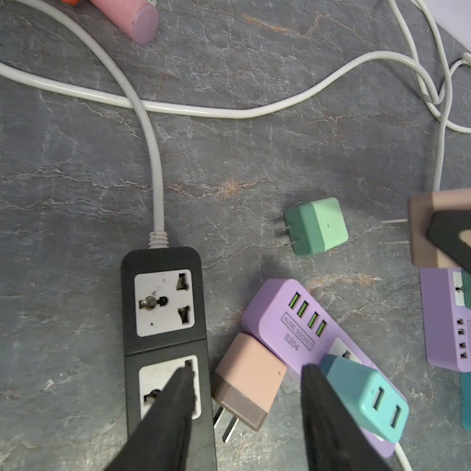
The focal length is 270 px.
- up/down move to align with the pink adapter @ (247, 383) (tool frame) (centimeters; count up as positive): -8
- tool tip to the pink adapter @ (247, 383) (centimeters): 10
